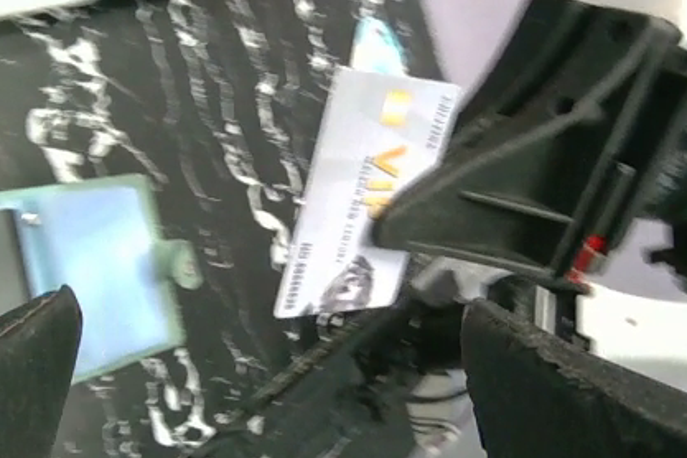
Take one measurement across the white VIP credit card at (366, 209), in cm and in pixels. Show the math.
Real size ≈ 8.3 cm
Edge pixels: (340, 312), (400, 76)
Apparent size = √((400 - 340)² + (312 - 76)²) = 244 px
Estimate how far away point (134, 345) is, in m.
0.358
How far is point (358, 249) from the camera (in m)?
0.217
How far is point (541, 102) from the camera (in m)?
0.227
